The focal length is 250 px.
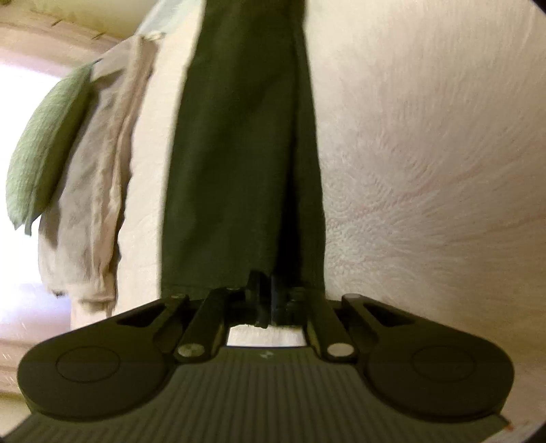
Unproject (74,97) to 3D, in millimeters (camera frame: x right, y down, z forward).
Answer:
(-415, -268, 351)

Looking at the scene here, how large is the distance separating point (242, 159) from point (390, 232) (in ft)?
0.360

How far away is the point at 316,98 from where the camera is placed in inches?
6.20

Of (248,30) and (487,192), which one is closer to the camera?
(487,192)

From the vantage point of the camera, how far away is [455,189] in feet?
0.310

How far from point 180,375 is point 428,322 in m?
0.078

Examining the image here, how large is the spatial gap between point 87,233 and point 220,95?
34.5cm

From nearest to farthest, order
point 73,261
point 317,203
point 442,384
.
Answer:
point 442,384, point 317,203, point 73,261

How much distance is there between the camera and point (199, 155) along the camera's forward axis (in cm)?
19.0

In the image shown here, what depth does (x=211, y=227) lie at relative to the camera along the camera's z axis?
172 millimetres

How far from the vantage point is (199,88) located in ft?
0.701

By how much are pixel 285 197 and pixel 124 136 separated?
409 mm

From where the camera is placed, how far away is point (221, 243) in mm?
165

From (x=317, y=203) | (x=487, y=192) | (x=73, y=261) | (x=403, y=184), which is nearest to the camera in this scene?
(x=487, y=192)

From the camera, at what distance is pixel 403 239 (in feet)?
0.369

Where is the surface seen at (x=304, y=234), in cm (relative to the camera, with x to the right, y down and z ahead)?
(1.8, 0.5, 14.9)

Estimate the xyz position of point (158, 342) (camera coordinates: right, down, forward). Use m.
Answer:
(-0.035, 0.036, 0.066)

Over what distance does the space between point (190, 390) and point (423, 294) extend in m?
0.106

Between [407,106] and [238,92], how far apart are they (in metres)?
0.131

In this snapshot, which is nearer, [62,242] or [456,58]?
[456,58]

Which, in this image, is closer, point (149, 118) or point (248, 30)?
point (248, 30)

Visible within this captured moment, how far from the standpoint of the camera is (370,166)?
0.127 metres

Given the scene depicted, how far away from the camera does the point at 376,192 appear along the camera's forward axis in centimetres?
12.4
